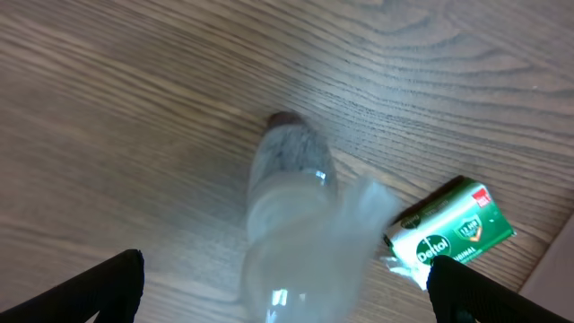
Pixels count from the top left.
Would the surface at (474, 286) be more than 16cm from the camera in this shot? no
Using depth, how far is the surface at (64, 172) from the surface at (448, 199)? Answer in cm. Roughly is fine. about 32cm
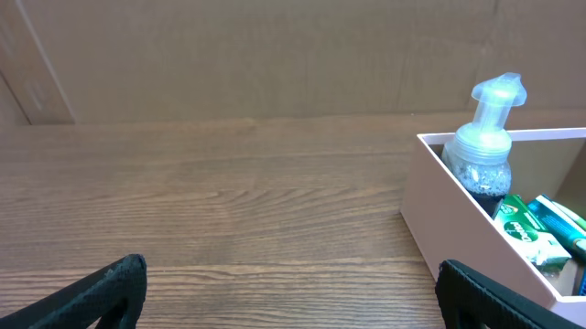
Would the surface at (350, 148) be more than 40cm from the camera in this shot? yes
Using depth, how far is the surface at (536, 197) from the surface at (379, 255)? Answer in cm. Roughly is fine. about 19cm
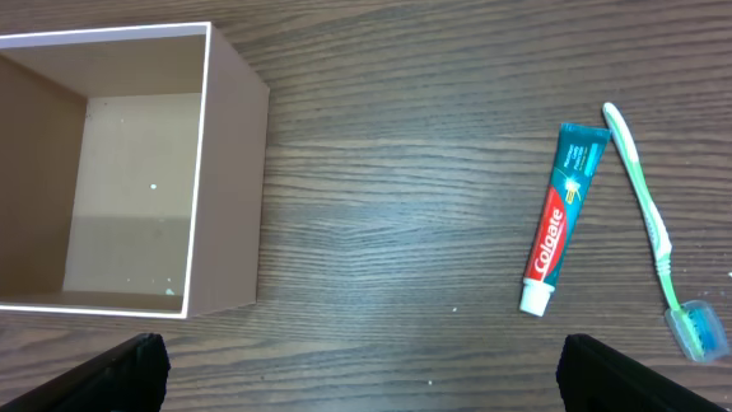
Would the surface at (349, 102) be more than 10cm from the camera in this shot? yes
Using depth, how far is the surface at (43, 338) from the surface at (551, 378)? Answer in cm. Roughly is fine. about 42cm
